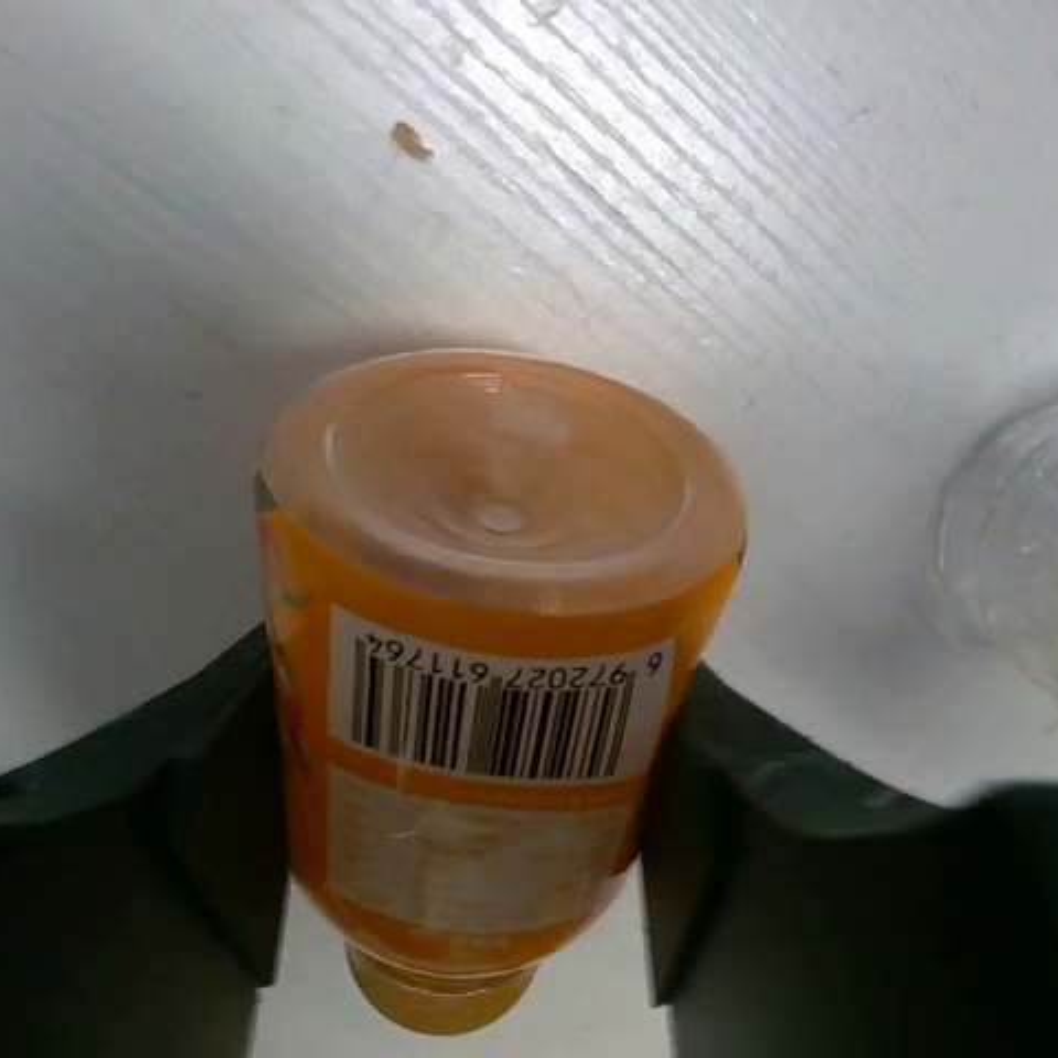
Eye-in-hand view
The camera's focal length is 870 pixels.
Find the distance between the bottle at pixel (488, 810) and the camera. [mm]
100 millimetres.
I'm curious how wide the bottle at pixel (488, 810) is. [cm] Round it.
5 centimetres.
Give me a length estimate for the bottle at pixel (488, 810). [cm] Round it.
9 centimetres.
